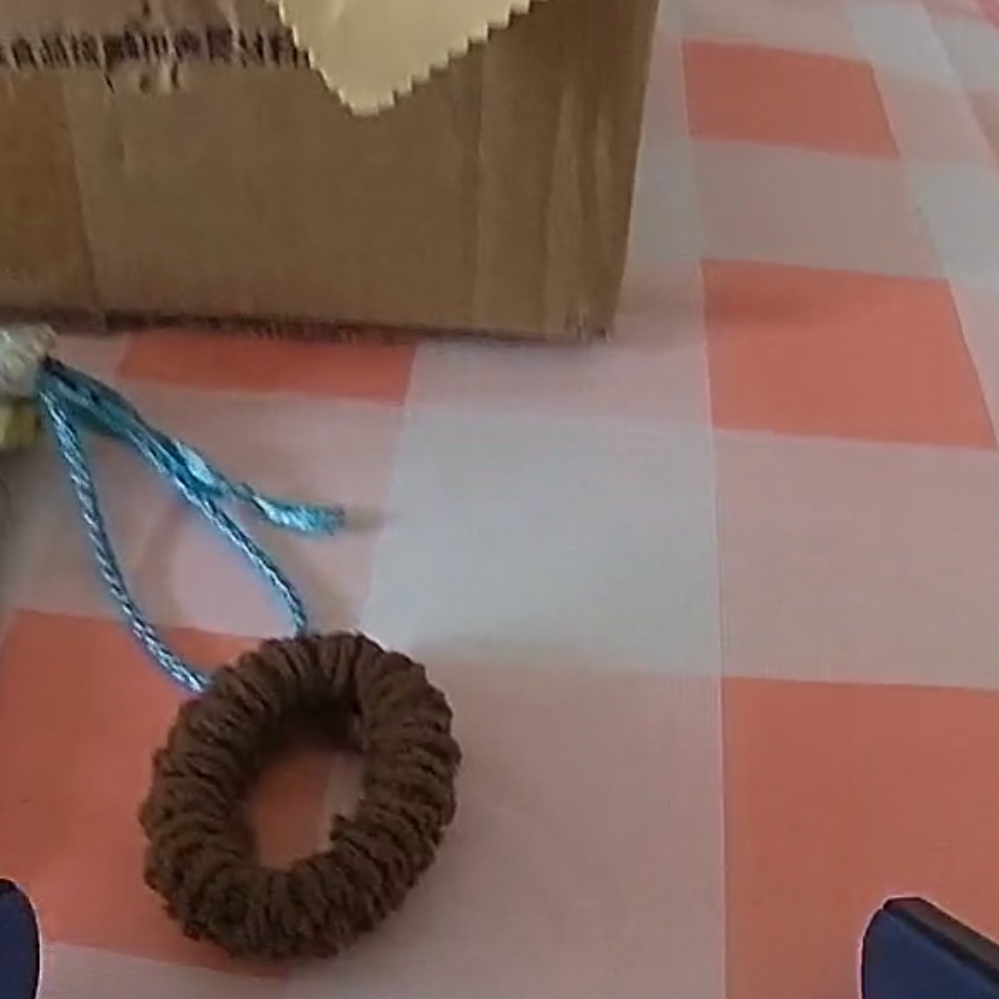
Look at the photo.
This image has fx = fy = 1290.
**Ignore everything else; how wide is the brown scrunchie? Measure in inches. Answer in JSON.**
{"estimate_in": 1.5}

**The brown scrunchie and the cardboard box at pixel x=4, y=133: which of them is farther from the lens? Answer in JSON.**
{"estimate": "cardboard box"}

**how far between the brown scrunchie at pixel x=348, y=693 and the cardboard box at pixel x=4, y=133
Measure in inches. Answer in JSON.**
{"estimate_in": 4.6}

